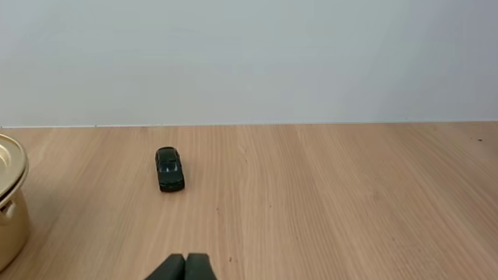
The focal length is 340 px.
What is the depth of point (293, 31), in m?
0.41
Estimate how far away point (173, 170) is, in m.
0.36
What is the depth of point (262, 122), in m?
0.49
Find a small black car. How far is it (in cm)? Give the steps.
Location: (168, 164)
Endpoints: (157, 171), (181, 167)
Span in pixels = √((181 - 157)² + (171 - 167)²) = 24 px
True span ≈ 2.6 cm
Depth = focal length × true span / span in pixels = 340 × 2.6 / 24 = 36.8 cm
